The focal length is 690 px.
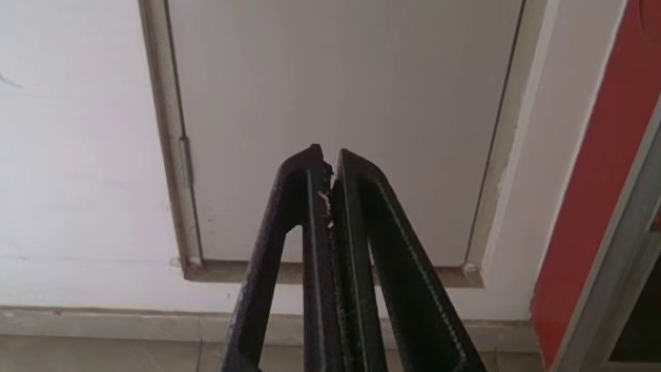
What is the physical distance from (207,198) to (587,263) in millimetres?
631

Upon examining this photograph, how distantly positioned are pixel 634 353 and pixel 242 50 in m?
0.788

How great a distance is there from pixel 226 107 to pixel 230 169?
5.04 inches

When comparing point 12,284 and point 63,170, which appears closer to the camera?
point 63,170

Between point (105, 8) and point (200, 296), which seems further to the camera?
point (200, 296)

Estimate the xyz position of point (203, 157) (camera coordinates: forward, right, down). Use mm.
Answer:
(1160, -216, -49)

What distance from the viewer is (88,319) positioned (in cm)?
138.1

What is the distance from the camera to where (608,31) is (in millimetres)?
973

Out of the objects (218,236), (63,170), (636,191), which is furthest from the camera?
(218,236)

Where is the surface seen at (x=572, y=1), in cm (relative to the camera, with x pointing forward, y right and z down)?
(94.7, 31.8, -24.4)

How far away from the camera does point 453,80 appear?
1.064 m

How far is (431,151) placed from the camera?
1151 mm

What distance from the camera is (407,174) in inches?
46.57

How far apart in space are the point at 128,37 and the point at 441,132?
1.667ft

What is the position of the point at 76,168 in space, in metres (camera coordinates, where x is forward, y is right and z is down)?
(1.139, -0.432, -0.030)

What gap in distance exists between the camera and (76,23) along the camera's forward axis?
3.163 ft

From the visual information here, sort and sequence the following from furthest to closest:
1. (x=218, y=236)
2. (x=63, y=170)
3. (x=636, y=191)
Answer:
(x=218, y=236), (x=63, y=170), (x=636, y=191)

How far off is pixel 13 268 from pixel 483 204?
905 mm

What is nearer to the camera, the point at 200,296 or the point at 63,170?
the point at 63,170

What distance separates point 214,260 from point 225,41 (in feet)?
1.577

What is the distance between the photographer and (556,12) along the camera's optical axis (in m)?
0.960

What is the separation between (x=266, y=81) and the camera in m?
1.062

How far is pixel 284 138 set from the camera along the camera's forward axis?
3.715 ft
